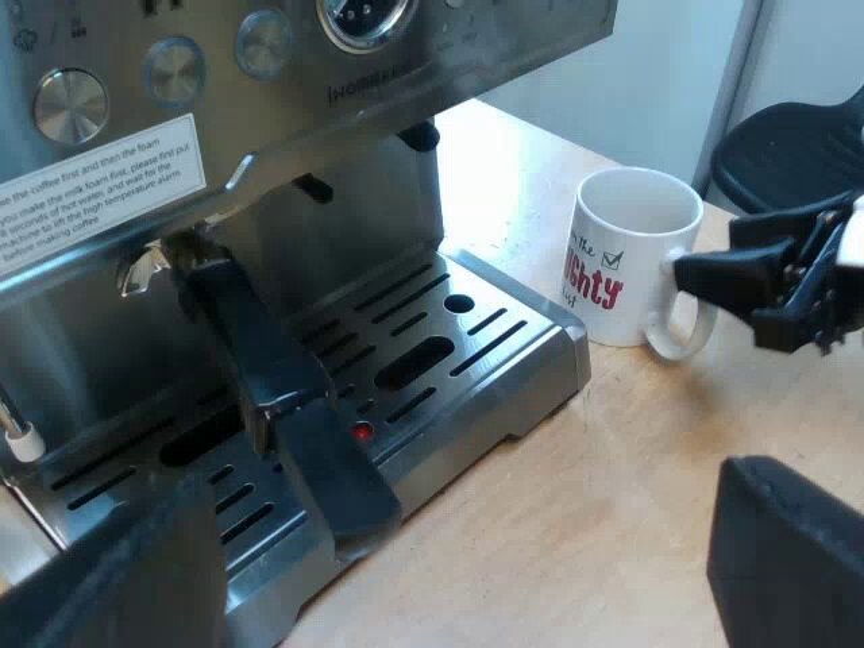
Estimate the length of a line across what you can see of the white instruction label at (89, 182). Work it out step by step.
Physical size ≈ 2.2 cm
Edge pixels: (77, 155), (110, 228)
Size in pixels = √((110 - 77)² + (228 - 155)²) = 80 px
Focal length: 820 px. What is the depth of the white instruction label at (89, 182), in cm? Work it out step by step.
Distance = focal length · physical size / size in pixels = 820 · 2.2 / 80 = 22.6 cm
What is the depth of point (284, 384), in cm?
23.9
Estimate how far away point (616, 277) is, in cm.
51.7
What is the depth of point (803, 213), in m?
0.45
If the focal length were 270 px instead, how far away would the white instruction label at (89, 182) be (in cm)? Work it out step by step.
Distance = focal length · physical size / size in pixels = 270 · 2.2 / 80 = 7.4 cm
